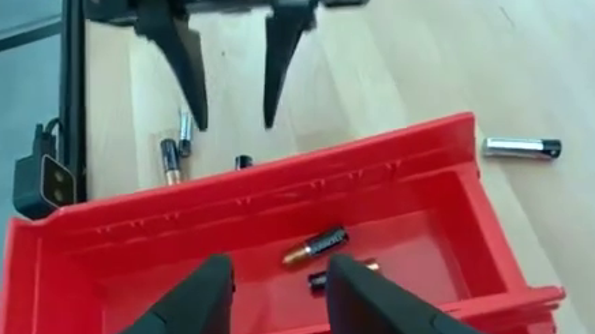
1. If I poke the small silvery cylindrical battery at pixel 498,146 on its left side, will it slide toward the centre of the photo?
no
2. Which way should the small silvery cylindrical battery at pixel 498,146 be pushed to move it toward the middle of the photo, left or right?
left
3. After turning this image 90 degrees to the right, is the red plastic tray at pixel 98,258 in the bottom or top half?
top
